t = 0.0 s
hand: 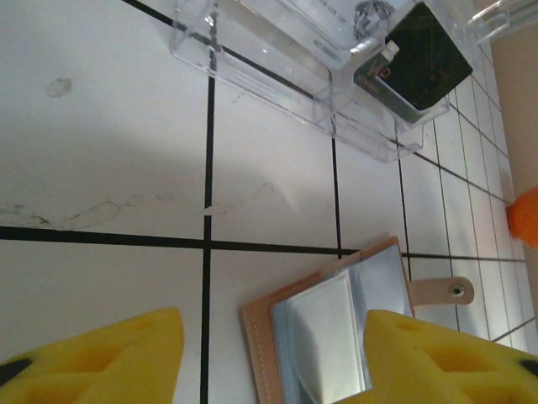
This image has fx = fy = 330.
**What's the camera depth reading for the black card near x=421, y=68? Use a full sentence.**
Measured from the camera, the black card near x=421, y=68 is 21.5 cm away.

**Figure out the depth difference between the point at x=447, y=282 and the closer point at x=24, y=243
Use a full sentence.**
Measured from the camera, the point at x=447, y=282 sits behind the point at x=24, y=243 by 14.4 cm.

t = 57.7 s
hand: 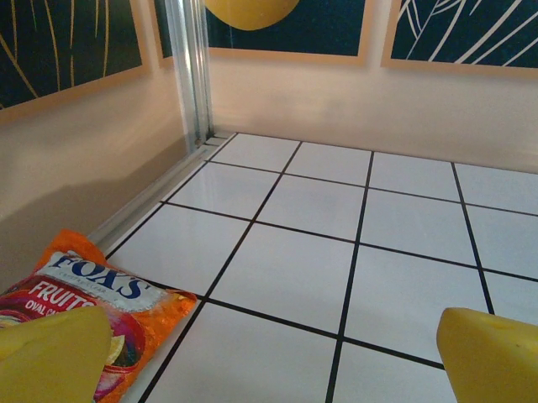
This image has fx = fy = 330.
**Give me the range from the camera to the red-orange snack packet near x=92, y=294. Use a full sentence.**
The red-orange snack packet near x=92, y=294 is at a depth of 20.4 cm.

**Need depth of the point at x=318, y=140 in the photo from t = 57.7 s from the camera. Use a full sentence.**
Along the camera's viewing axis, the point at x=318, y=140 in the photo from t = 57.7 s is 50.0 cm out.

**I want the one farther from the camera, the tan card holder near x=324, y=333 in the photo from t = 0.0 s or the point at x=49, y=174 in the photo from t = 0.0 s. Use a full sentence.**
Depth comparison of the tan card holder near x=324, y=333 in the photo from t = 0.0 s and the point at x=49, y=174 in the photo from t = 0.0 s: the farther is the tan card holder near x=324, y=333 in the photo from t = 0.0 s.

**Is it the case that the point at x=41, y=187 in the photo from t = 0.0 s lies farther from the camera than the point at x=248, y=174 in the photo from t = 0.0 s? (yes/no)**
no

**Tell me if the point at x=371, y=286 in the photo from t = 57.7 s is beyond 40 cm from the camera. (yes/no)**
no

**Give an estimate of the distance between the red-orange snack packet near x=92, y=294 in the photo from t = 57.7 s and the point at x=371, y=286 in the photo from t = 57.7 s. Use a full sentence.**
The red-orange snack packet near x=92, y=294 in the photo from t = 57.7 s and the point at x=371, y=286 in the photo from t = 57.7 s sit about 19.5 cm from each other.

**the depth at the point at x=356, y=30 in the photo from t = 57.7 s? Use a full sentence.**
The distance between the camera and the point at x=356, y=30 in the photo from t = 57.7 s comes out to 41.7 cm.

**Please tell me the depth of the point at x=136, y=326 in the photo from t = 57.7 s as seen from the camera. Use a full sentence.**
The point at x=136, y=326 in the photo from t = 57.7 s lies at roughly 19.2 cm from the camera.

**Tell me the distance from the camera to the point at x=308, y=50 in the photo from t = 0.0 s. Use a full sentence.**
Measured from the camera, the point at x=308, y=50 in the photo from t = 0.0 s is 18.2 cm away.

